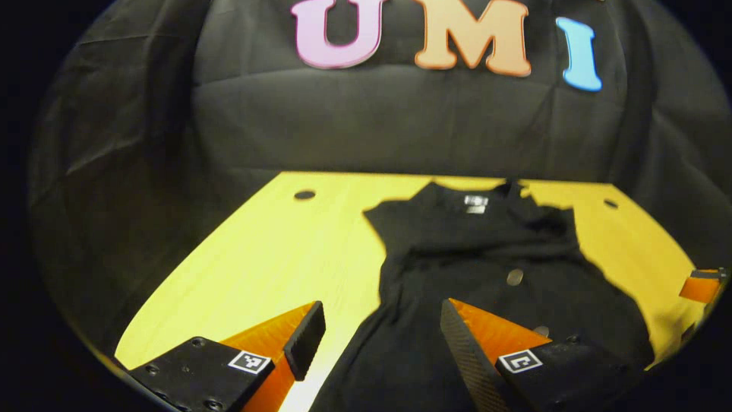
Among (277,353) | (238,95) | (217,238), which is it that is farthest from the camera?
(238,95)

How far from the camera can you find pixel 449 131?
0.61m

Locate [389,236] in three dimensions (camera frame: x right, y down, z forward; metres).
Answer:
(0.035, 0.055, 0.369)

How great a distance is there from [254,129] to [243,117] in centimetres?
6.7

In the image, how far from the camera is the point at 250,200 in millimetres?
526

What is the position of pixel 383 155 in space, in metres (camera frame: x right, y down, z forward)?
(0.049, -0.166, 0.680)

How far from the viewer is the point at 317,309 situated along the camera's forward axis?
131mm

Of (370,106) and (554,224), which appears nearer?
(554,224)

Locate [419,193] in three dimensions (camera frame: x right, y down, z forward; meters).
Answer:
(0.106, -0.028, 0.466)

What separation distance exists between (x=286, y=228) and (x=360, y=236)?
141 millimetres

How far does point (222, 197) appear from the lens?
85.6 centimetres

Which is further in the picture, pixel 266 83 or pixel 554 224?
pixel 266 83

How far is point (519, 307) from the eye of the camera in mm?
228

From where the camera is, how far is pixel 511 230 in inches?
13.11

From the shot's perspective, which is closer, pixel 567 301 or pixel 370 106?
pixel 567 301

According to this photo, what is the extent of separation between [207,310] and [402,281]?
27.8 centimetres

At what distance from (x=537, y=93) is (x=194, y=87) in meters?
1.16

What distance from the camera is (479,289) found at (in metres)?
0.27

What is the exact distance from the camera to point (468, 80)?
51.7 cm

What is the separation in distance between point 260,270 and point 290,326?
0.853ft

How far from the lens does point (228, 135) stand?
0.71 meters

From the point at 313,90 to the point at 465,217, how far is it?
0.55 metres

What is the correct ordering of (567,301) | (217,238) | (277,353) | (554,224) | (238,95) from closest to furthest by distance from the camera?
1. (277,353)
2. (567,301)
3. (554,224)
4. (217,238)
5. (238,95)
